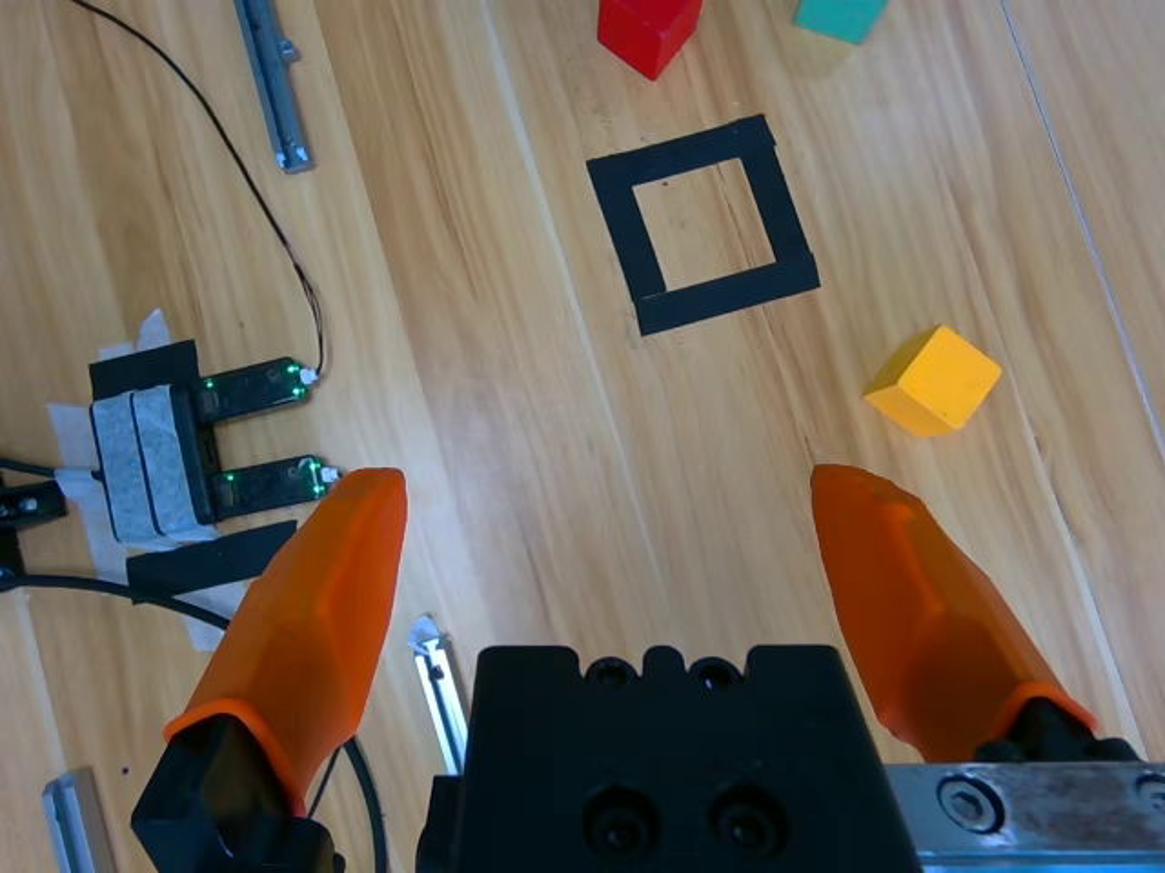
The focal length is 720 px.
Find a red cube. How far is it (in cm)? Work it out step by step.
Position in the image: (647, 31)
Opposite edges: (599, 40), (687, 40)
Apparent span = 687 - 599 = 88 px
Actual span ≈ 4.7 cm
Distance = focal length × actual span / apparent span = 720 × 4.7 / 88 = 38.5 cm
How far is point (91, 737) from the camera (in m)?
0.36
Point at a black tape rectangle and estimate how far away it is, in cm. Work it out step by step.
Position in the image: (703, 220)
Opposite edges: (616, 250), (790, 198)
Apparent span = √((790 - 616)² + (250 - 198)²) = 182 px
Actual span ≈ 10.1 cm
Distance = focal length × actual span / apparent span = 720 × 10.1 / 182 = 40.0 cm
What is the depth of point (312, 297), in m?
0.38
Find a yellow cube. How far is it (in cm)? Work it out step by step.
Position in the image: (932, 381)
Opposite edges: (900, 426), (966, 341)
Apparent span = √((966 - 900)² + (426 - 341)²) = 108 px
Actual span ≈ 5.3 cm
Distance = focal length × actual span / apparent span = 720 × 5.3 / 108 = 35.3 cm
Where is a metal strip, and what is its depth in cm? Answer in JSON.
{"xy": [272, 82], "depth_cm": 37.2}
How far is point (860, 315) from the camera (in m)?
0.39
